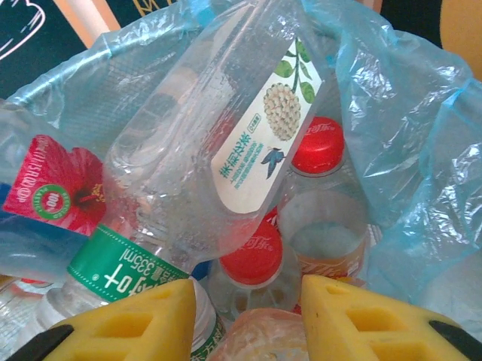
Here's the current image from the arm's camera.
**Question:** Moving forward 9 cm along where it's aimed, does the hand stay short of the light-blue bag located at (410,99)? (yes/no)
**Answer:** no

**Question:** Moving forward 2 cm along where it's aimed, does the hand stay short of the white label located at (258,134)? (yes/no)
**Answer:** yes

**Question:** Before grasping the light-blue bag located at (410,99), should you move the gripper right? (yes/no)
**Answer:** yes

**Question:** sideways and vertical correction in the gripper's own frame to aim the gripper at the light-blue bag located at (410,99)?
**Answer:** 6.9 cm right, 4.9 cm up

